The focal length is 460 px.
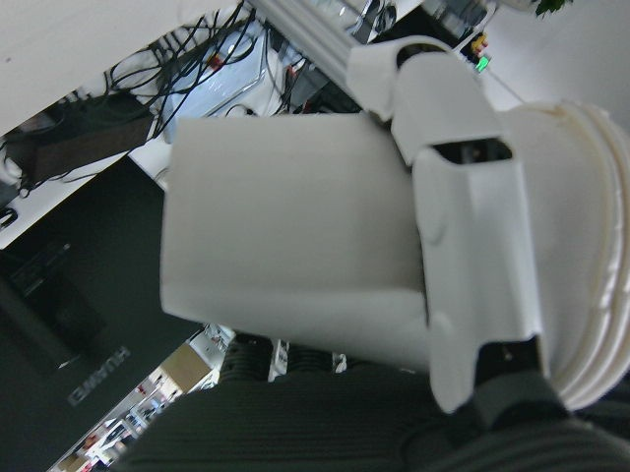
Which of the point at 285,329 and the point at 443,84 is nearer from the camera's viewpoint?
the point at 443,84

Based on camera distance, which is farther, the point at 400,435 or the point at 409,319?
the point at 409,319

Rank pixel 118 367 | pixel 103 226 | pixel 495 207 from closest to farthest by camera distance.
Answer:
pixel 495 207 → pixel 118 367 → pixel 103 226

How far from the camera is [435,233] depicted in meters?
0.085

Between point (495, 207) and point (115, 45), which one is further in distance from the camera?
point (115, 45)

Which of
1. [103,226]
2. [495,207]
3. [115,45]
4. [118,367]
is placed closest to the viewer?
[495,207]

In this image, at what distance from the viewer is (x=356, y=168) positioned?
114 millimetres

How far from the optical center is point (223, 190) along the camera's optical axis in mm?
117

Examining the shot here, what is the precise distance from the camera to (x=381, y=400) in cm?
9.8

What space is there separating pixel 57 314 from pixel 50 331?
3.0 centimetres

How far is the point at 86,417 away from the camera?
2.095 ft

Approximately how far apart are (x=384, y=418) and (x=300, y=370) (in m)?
0.056

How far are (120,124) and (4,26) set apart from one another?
50.7 centimetres

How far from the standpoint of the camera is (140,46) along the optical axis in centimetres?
63.3

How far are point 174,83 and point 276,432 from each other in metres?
1.162

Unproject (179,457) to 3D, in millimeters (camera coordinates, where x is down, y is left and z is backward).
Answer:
(41, 25, -85)

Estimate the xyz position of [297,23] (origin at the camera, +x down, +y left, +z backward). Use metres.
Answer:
(-0.353, 0.030, -0.744)

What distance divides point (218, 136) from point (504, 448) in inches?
3.83

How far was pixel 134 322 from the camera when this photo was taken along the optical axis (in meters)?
0.685

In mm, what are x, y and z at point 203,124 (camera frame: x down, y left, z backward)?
(-32, 31, -126)

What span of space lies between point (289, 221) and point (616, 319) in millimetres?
77

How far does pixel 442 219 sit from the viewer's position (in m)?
0.083

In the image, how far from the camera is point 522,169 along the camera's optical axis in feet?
0.268
